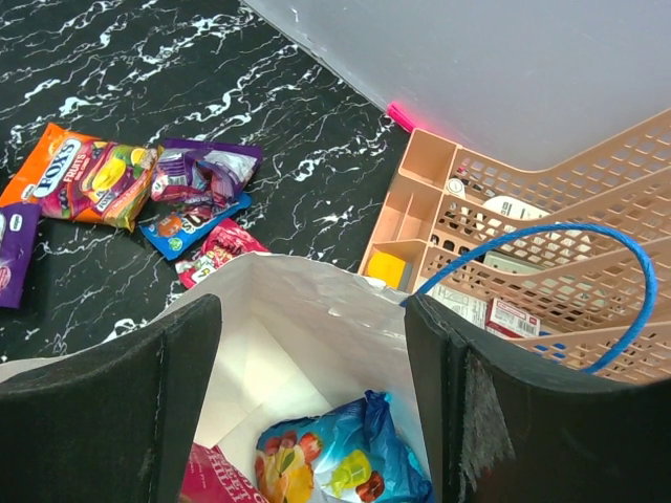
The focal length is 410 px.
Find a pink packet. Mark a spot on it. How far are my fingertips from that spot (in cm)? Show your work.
Where the fingertips would meet: at (313, 301), depth ≈ 14.9 cm
Pink packet: at (229, 240), depth ≈ 52.9 cm
Ahead = object depth - fingertip depth = 52.9 - 14.9 = 38.0 cm
Right of the fingertips ≈ -12.9 cm
Down from the fingertips ≈ -3.6 cm
Distance = √(ahead² + right² + down²) = √(38.0² + (-12.9)² + (-3.6)²) = 40.3 cm
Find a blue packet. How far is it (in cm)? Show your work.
Position in the image: (180, 230)
Edge pixels: (153, 244), (249, 205)
Size in pixels = √((249 - 153)² + (244 - 205)²) = 104 px
Real size ≈ 13.1 cm
Distance = focal length × real size / size in pixels = 410 × 13.1 / 104 = 51.6 cm
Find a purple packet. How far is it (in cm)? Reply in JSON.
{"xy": [19, 217], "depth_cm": 48.0}
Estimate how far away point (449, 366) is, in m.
0.10
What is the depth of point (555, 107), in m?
0.52
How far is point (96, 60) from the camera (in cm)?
62.6
